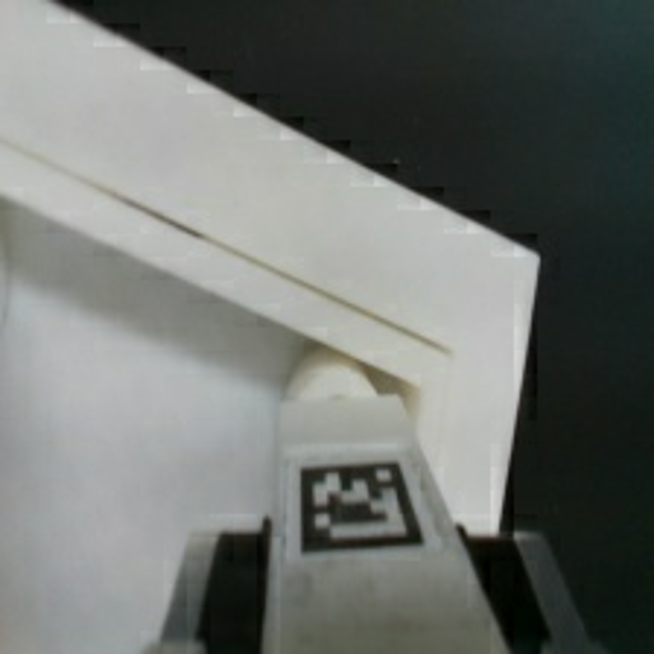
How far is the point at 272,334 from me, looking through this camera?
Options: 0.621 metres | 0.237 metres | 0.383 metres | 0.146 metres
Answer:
0.146 metres
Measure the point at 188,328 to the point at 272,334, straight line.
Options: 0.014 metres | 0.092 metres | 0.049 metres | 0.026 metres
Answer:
0.026 metres
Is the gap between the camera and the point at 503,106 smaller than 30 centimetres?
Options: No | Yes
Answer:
Yes
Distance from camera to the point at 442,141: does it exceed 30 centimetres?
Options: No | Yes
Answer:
No
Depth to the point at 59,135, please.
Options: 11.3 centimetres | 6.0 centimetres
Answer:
11.3 centimetres
